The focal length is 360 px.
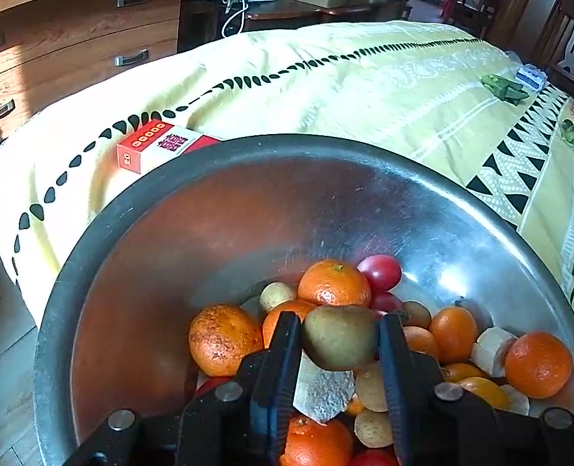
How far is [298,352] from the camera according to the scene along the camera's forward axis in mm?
107

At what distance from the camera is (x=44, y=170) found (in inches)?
10.59

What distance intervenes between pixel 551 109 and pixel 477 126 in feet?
1.58

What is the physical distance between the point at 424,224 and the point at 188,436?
0.706ft

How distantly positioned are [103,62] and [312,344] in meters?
1.07

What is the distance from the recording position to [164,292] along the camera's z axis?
18.0cm

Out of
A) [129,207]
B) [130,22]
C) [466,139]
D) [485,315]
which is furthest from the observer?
[130,22]

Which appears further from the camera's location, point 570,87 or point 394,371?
point 570,87

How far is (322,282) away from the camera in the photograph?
0.700ft

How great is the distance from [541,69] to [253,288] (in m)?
2.11

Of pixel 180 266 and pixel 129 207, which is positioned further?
pixel 180 266

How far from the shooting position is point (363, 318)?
11.3 centimetres

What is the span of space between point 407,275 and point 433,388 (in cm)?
18.3

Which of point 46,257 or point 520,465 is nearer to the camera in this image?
point 520,465

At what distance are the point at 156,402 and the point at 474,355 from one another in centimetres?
18.7

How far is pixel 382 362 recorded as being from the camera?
9.8cm

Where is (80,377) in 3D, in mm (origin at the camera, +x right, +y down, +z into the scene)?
(-83, 55, 118)

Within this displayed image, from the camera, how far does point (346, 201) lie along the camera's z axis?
0.775ft

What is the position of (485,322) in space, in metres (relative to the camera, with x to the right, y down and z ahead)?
(0.135, 0.063, 0.219)

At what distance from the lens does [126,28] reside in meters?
0.85

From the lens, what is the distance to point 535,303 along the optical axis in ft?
0.64

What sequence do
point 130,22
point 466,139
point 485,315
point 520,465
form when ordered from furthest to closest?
point 130,22 → point 466,139 → point 485,315 → point 520,465

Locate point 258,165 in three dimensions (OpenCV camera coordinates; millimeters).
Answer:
(-17, -39, 209)
